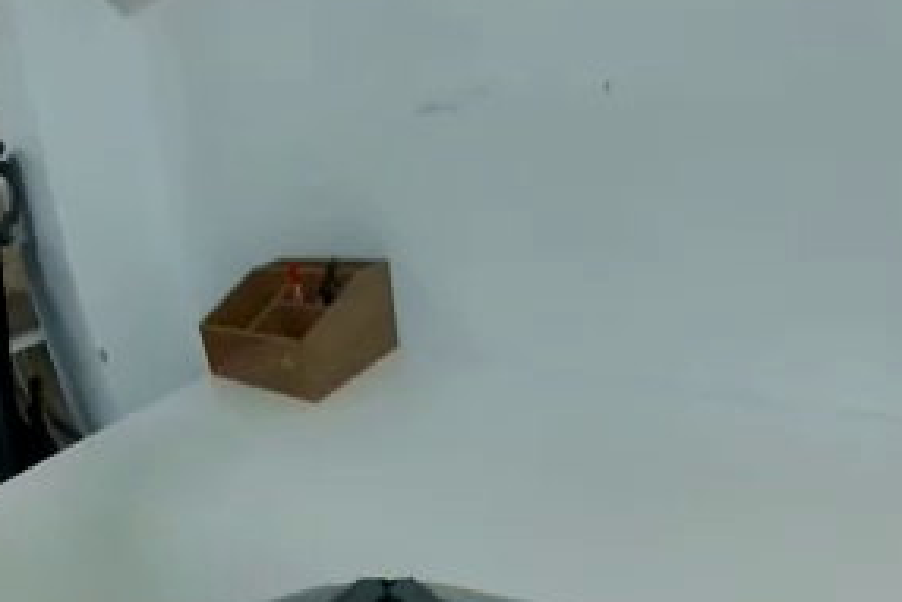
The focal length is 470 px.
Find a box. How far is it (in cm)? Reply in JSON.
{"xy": [272, 338], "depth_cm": 50.1}
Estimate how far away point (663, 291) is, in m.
0.41
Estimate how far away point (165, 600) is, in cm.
28.5
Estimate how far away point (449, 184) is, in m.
0.49
